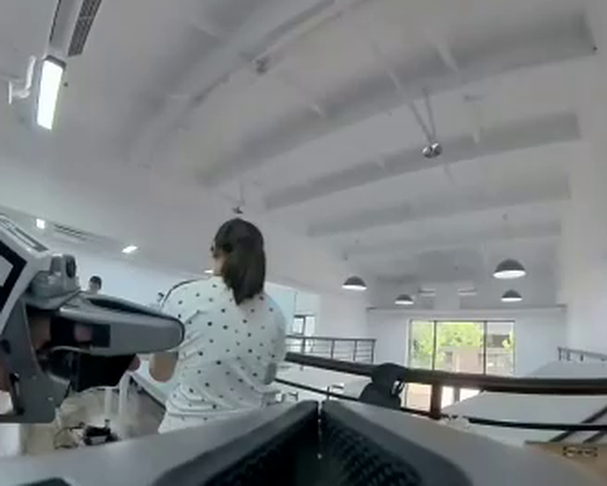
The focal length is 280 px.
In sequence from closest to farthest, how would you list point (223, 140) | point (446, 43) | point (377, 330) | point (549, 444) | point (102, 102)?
point (549, 444) < point (446, 43) < point (102, 102) < point (223, 140) < point (377, 330)

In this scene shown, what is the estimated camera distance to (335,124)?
3.115 metres

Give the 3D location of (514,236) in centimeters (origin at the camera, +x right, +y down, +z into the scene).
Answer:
(429.9, -17.8, 481.4)

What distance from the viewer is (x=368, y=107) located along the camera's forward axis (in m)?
2.824

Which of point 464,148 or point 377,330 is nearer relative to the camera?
point 464,148

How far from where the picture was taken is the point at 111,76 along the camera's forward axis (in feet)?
8.463

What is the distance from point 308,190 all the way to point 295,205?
455 mm

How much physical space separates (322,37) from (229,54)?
0.846 meters

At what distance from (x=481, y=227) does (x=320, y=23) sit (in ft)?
16.494

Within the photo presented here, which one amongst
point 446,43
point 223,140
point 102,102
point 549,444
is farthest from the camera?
point 223,140

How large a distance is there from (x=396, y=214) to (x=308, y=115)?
114.19 inches

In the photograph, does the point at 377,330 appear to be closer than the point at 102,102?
No

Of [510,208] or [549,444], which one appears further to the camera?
[510,208]

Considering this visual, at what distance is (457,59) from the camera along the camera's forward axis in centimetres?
214.8

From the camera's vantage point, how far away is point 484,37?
6.051 feet

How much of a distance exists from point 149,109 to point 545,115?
4.822 m

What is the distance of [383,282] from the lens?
6531mm

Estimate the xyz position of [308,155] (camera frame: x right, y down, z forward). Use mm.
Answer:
(60, -1319, 4112)

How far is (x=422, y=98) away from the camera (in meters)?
2.539

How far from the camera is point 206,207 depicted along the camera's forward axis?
545.2cm

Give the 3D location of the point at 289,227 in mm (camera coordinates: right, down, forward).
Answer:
(-319, -357, 6352)

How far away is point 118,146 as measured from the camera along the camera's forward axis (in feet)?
12.693

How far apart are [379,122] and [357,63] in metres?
0.928
